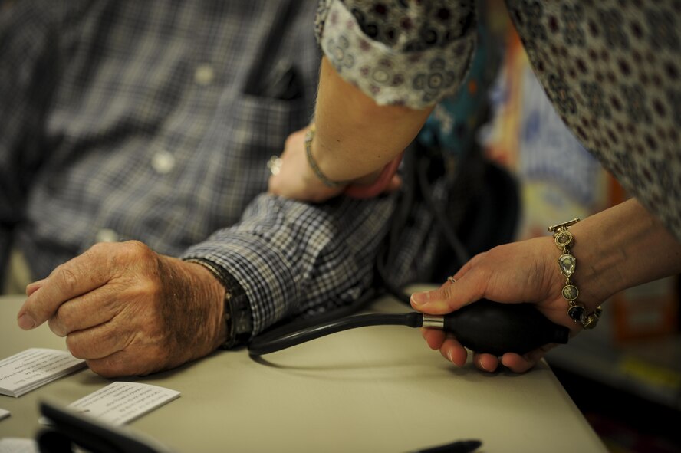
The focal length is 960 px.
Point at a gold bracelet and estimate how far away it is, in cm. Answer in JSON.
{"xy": [568, 272], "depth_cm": 58.7}
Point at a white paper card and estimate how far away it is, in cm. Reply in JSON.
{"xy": [123, 402], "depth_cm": 54.3}
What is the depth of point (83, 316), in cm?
56.0
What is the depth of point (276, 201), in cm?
73.2
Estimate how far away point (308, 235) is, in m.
0.70
